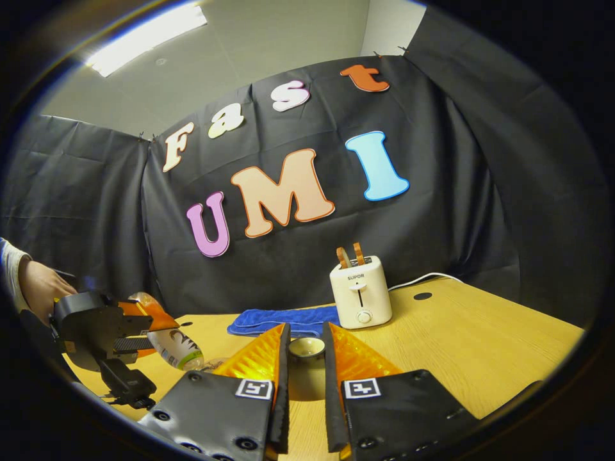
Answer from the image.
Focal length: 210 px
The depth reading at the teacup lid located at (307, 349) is 4.4 inches.
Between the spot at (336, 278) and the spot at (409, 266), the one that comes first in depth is the spot at (336, 278).
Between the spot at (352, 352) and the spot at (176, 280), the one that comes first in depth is the spot at (352, 352).
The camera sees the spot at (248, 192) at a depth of 33.6 inches.
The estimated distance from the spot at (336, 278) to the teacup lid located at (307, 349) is 13.5 inches.
